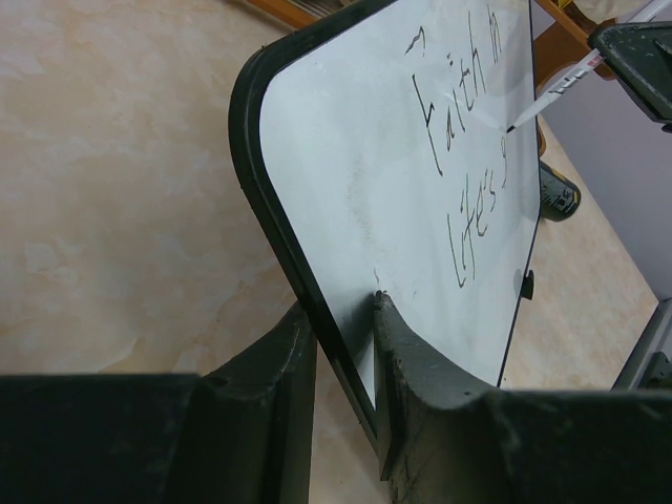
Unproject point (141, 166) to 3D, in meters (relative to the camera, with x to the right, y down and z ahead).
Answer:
(-0.130, -0.056, 0.265)

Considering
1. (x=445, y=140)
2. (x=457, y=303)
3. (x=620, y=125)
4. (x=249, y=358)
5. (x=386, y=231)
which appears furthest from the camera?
(x=620, y=125)

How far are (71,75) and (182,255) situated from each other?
0.140 metres

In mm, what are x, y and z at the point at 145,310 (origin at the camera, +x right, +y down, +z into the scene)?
(-111, 33, 231)

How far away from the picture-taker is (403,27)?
0.157 m

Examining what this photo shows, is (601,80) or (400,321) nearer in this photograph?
(400,321)

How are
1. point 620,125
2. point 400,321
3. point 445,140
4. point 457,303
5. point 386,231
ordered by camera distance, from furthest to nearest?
point 620,125, point 457,303, point 445,140, point 386,231, point 400,321

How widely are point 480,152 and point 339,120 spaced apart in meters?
0.162

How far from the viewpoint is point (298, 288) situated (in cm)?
11.0

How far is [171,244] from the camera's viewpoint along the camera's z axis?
25.5 centimetres

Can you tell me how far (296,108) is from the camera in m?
0.104

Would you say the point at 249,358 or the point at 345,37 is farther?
the point at 345,37

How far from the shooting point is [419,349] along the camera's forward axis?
92mm

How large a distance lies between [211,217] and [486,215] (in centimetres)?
18.6

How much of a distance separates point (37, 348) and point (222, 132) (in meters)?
0.190

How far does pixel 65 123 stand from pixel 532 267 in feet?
1.597

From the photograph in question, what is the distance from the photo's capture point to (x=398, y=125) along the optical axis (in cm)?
15.6

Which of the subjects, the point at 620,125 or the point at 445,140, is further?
the point at 620,125

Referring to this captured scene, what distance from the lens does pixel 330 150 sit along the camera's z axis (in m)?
0.117

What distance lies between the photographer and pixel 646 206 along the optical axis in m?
0.725

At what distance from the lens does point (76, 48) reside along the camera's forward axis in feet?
0.899

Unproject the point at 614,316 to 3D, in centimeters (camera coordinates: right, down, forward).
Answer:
(39.0, 9.1, 57.9)

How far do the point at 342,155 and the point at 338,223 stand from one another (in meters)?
0.020
